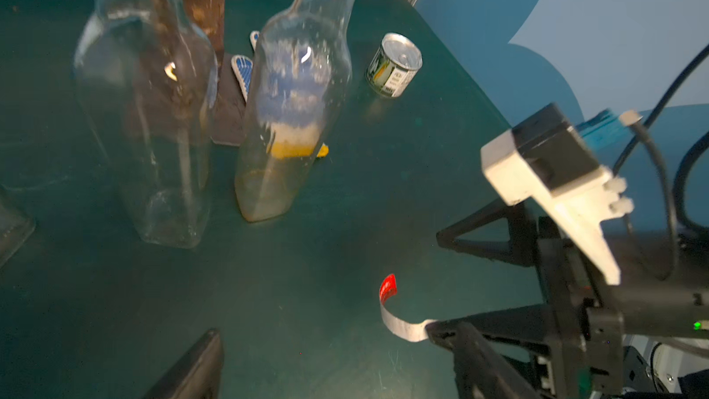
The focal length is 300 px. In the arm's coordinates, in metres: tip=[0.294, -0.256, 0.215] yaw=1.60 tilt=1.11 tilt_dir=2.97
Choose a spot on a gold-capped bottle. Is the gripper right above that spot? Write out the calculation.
Gold-capped bottle: pixel (299, 104)
Where the gripper would land: (249, 363)
Error right in the picture: about -0.012 m (measured parallel to the ground, though from here the point appears right of the landing spot)
Error up in the picture: about 0.120 m
Picture right, in the arm's axes = (cos(yaw), sin(yaw)) = (cos(1.60), sin(1.60)) = (-0.029, 1.000)
Picture up, in the arm's axes = (-sin(yaw), cos(yaw)) = (-1.000, -0.029)
Move = error right * picture right + error up * picture up = -0.012 * (-0.029, 1.000) + 0.120 * (-1.000, -0.029) = (-0.120, -0.015) m
Goal = tip + move = (0.294, -0.256) + (-0.120, -0.015) = (0.174, -0.271) m
Length of the move = sqrt((-0.120)^2 + (-0.015)^2) = 0.121 m
Lined up (within 0.02 m)? 0.121 >= 0.02, so no
